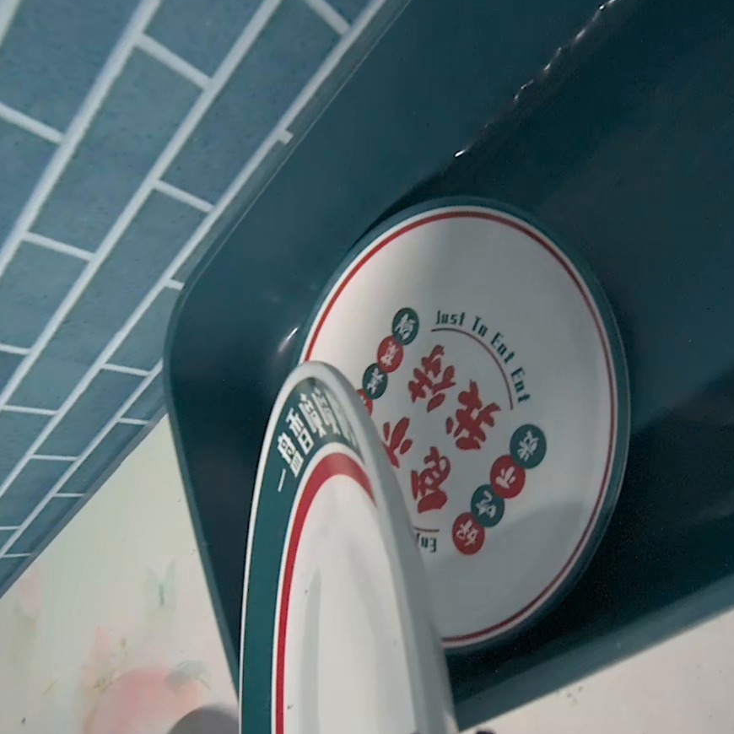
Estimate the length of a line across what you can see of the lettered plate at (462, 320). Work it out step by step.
Actual size ≈ 18.2 cm
Edges: (398, 215), (575, 575)
Size in the image = √((575 - 398)² + (575 - 215)²) = 401 px
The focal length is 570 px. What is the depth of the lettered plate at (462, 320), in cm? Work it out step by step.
Depth = focal length × actual size / size in the image = 570 × 18.2 / 401 = 25.9 cm
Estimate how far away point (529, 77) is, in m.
0.273
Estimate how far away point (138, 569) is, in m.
0.450
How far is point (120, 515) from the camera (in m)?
0.471
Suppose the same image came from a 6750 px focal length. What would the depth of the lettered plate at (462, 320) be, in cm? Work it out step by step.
Depth = focal length × actual size / size in the image = 6750 × 18.2 / 401 = 306.4 cm
